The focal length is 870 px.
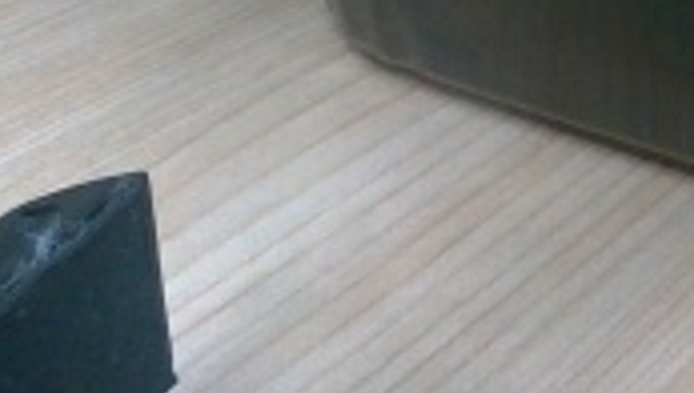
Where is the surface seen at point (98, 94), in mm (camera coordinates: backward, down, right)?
(-195, -22, -51)

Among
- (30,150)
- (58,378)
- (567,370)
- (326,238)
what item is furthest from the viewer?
(30,150)

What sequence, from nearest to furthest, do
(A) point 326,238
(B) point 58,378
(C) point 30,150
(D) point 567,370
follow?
1. (B) point 58,378
2. (D) point 567,370
3. (A) point 326,238
4. (C) point 30,150

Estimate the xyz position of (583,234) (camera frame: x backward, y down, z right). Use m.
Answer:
(-0.158, 0.007, 0.044)

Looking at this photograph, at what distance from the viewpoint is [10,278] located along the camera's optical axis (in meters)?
0.075

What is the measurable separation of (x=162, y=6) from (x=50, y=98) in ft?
0.110

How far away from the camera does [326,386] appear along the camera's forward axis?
0.483 feet

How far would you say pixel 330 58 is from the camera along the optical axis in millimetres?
194

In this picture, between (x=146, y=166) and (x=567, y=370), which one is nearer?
(x=567, y=370)

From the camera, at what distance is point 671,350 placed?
0.467 ft

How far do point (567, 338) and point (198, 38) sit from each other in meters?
0.108

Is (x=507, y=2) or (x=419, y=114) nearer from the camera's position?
(x=507, y=2)

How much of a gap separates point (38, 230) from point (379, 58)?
0.116 m

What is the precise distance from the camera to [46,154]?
0.609ft

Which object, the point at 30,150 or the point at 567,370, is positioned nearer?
the point at 567,370

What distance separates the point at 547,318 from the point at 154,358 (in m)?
0.078

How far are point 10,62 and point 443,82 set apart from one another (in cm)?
9.4

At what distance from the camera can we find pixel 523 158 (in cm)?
17.1

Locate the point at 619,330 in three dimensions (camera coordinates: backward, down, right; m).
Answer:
(-0.146, 0.023, 0.047)

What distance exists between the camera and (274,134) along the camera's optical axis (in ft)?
0.599

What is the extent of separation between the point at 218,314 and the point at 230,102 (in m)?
0.051

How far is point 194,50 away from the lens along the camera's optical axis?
0.658 ft

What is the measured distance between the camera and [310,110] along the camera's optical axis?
0.608ft
